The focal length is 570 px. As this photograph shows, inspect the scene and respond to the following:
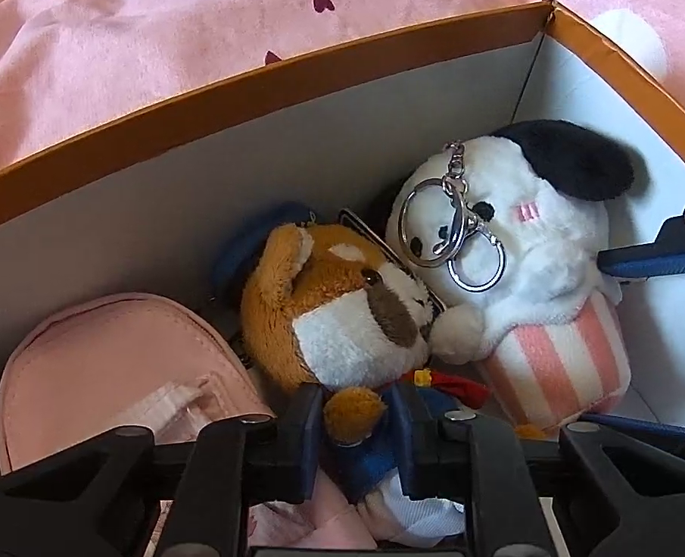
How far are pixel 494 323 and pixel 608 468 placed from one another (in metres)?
0.101

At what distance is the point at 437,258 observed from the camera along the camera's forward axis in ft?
0.600

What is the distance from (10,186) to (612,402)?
19.3cm

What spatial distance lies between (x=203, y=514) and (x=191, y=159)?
0.333 ft

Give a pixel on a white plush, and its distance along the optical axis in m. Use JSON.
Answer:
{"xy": [538, 236], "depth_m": 0.169}

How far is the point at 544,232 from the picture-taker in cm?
16.9

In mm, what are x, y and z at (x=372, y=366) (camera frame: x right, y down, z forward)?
(8, 24, 156)

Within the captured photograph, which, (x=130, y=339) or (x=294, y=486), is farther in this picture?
(x=130, y=339)

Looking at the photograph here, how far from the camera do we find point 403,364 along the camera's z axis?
165mm

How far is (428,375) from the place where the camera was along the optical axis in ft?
0.564

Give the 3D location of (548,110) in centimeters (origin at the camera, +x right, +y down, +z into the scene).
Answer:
(8.0, -6.5, 20.3)

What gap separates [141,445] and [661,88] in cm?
17.6

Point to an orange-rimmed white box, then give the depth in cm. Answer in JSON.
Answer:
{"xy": [128, 146], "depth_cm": 13.1}

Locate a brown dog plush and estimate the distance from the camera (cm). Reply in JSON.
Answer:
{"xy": [349, 313], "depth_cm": 15.7}

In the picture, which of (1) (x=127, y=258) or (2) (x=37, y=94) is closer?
(1) (x=127, y=258)

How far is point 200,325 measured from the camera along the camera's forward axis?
0.169 metres

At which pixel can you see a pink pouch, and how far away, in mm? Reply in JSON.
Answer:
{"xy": [114, 358], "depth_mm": 156}

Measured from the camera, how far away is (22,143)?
226 millimetres

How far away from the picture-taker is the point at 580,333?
0.171 metres

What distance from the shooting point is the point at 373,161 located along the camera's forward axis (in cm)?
19.1

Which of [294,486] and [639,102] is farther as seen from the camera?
[639,102]
